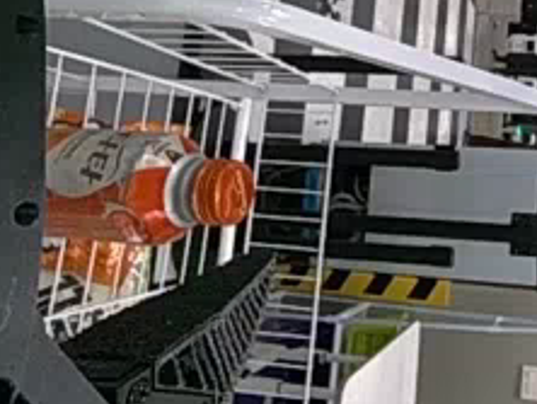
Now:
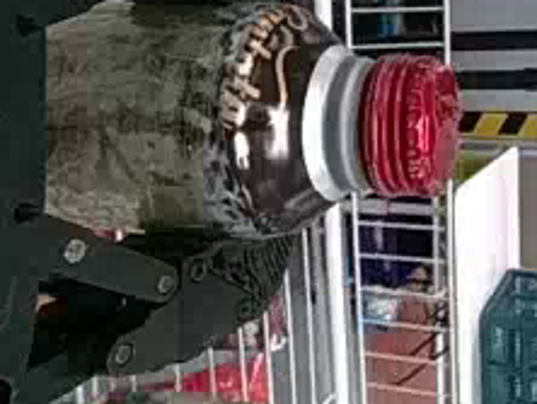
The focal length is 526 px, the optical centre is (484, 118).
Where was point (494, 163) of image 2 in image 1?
[391, 344]
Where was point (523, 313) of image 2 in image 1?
out of view
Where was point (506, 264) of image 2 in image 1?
out of view
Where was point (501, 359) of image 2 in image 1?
out of view
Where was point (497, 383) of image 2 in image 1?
out of view
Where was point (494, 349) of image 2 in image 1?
out of view
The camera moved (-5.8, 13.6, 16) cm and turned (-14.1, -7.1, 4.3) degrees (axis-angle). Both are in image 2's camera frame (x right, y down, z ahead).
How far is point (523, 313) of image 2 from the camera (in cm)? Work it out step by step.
Same point in image 1: out of view, so can't triangulate
Depth ≈ 129.1 cm
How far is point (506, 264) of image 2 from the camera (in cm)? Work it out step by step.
Same point in image 1: out of view, so can't triangulate
Depth ≈ 147.2 cm
